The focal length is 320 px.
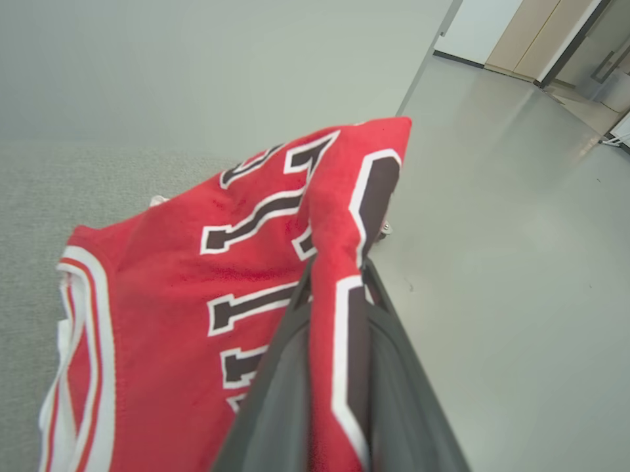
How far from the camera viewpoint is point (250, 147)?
28.60 inches

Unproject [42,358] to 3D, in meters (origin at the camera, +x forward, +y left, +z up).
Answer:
(0.199, 0.168, -0.076)

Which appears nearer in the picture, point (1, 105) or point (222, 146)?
point (1, 105)

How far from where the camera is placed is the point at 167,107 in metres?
0.603

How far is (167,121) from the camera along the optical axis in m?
0.622

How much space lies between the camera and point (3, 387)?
0.183m

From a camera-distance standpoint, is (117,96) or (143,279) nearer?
(143,279)

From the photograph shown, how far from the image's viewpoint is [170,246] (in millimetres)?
153

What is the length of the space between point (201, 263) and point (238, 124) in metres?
0.602

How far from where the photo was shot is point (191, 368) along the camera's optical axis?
0.122m

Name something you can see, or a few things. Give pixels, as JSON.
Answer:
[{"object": "floor", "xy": [530, 262]}]

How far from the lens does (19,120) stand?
53.2 centimetres

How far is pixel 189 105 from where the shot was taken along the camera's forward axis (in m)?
0.613

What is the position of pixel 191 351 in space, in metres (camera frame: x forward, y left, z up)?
(0.124, 0.047, -0.044)

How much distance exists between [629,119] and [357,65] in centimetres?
350.7

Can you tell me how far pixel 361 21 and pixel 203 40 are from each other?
292 mm

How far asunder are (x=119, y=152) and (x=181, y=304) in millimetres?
288
